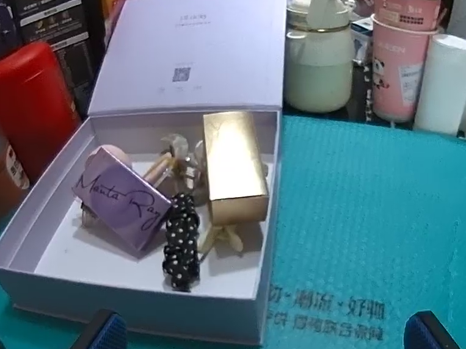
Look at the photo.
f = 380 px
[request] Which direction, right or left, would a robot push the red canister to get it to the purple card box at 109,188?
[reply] Right.
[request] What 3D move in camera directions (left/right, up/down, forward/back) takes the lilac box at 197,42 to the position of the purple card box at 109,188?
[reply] Left by 5.9 centimeters, down by 17.5 centimeters, back by 9.2 centimeters.
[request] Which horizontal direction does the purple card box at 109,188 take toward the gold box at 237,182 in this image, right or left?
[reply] Right.
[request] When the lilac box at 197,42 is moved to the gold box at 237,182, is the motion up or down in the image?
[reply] Down.
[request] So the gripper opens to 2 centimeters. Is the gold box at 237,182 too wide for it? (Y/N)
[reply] Y.
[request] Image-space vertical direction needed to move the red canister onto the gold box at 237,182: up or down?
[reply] Down.
